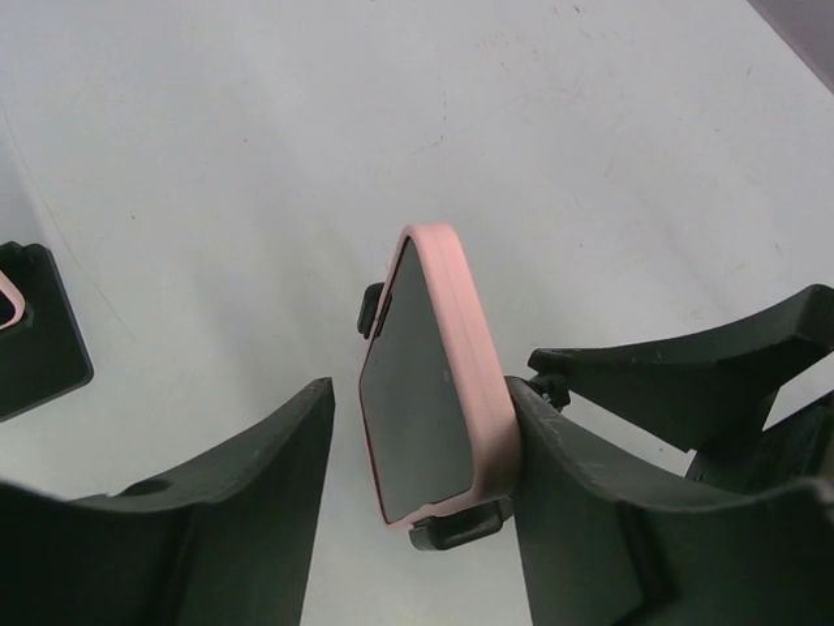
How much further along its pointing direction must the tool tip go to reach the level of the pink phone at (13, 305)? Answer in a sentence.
Along the gripper's pointing direction, the pink phone at (13, 305) lies ahead of the fingertips by 4.3 inches.

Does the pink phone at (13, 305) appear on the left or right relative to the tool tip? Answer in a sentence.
With the gripper as reference, the pink phone at (13, 305) sits to the left.

